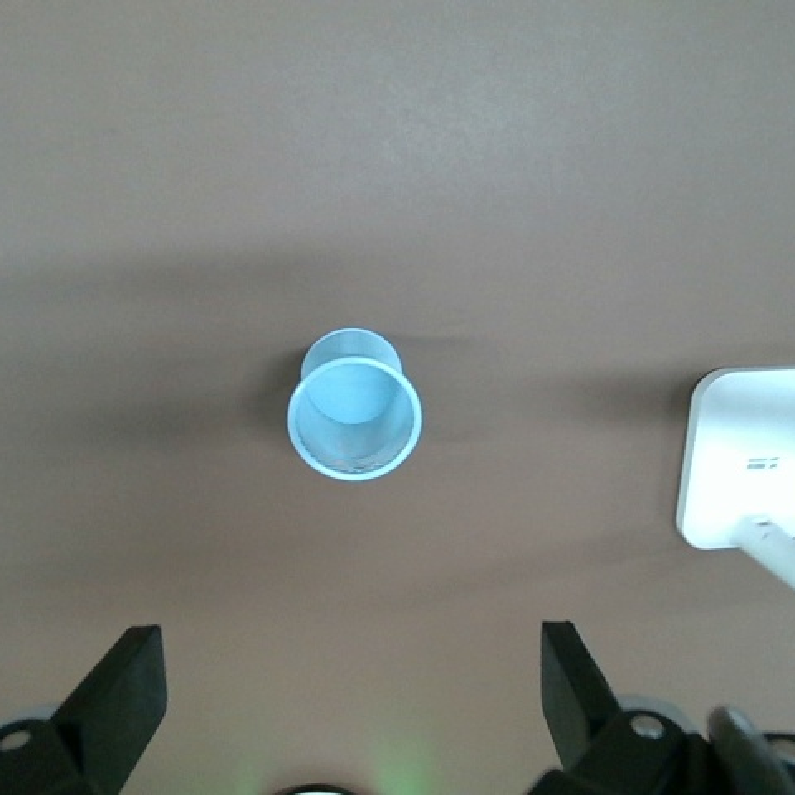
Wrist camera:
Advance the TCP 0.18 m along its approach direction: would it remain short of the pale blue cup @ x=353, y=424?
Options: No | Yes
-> Yes
